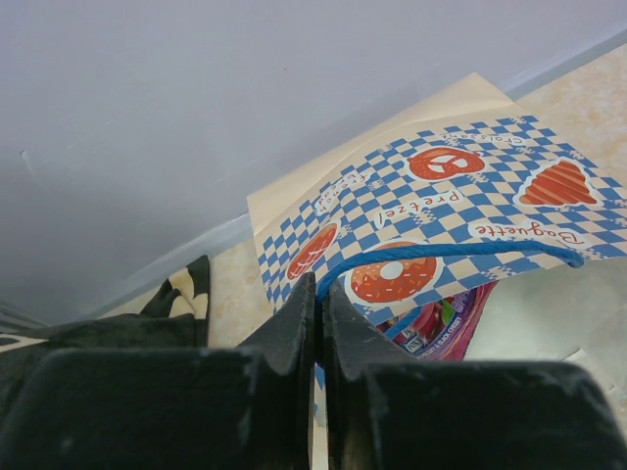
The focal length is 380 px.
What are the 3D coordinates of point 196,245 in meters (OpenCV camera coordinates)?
(-0.187, 0.015, 0.586)

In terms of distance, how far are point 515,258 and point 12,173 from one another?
0.502 meters

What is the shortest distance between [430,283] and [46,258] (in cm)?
54.7

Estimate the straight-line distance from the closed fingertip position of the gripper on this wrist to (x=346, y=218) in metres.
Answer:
0.128

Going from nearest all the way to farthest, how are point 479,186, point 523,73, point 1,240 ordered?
point 479,186
point 1,240
point 523,73

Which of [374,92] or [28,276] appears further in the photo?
[28,276]

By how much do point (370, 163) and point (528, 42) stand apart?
0.363 meters

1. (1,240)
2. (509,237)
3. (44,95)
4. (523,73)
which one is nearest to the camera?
(509,237)

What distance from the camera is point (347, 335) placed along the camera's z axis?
0.289 ft

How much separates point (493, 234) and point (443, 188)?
5.6 cm

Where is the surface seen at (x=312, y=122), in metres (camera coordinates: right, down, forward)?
(-0.008, -0.147, 0.497)

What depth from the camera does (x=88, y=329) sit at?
1.412ft

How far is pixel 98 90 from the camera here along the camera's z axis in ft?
1.267

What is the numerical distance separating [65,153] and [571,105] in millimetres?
628

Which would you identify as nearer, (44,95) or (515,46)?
(44,95)

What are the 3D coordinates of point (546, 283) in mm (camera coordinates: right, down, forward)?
(248, 52, 413)

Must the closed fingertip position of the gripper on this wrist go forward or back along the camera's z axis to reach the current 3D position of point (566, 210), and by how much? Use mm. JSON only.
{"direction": "forward", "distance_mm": 72}

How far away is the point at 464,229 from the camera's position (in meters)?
0.217

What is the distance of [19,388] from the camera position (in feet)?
1.169

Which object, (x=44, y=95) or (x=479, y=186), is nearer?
(x=479, y=186)

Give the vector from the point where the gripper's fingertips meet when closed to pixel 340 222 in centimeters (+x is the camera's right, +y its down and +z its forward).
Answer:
(1.5, -2.8, 12.4)

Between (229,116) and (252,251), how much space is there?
0.638ft

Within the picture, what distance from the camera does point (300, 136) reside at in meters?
0.507

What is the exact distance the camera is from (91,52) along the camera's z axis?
0.358 m

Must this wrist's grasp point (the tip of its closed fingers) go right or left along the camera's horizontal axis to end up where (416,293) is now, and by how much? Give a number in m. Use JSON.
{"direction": "right", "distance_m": 0.049}

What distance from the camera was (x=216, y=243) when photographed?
0.582 meters

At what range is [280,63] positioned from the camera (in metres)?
0.426
